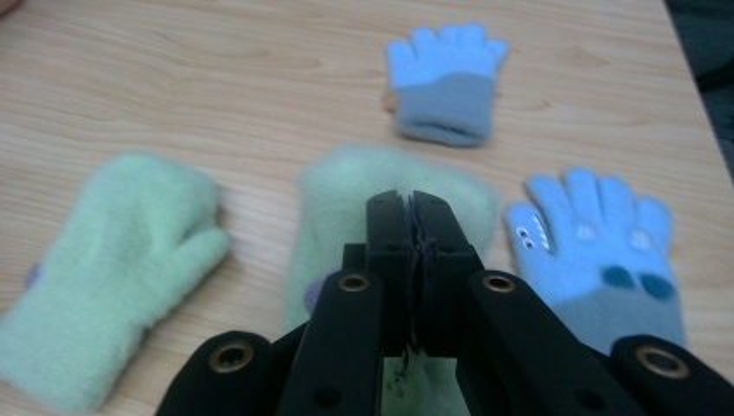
(1) If a crop mistakenly cut the blue glove at (x=589, y=238) out of the photo, which half was kept, left or right?
Solution: Left
(2) Moving from the grey cuff at (x=442, y=113) to the blue glove at (x=589, y=238), does the horizontal pixel coordinate increase?
Solution: Yes
(3) Starting above the grey cuff at (x=442, y=113), does the gripper need to move right in the image to reach the plain green mitten at (x=141, y=241)?
Solution: No
(4) If your eyes travel up the frame, which of the grey cuff at (x=442, y=113) or the blue glove at (x=589, y=238) is the final one they meet?
Solution: The grey cuff
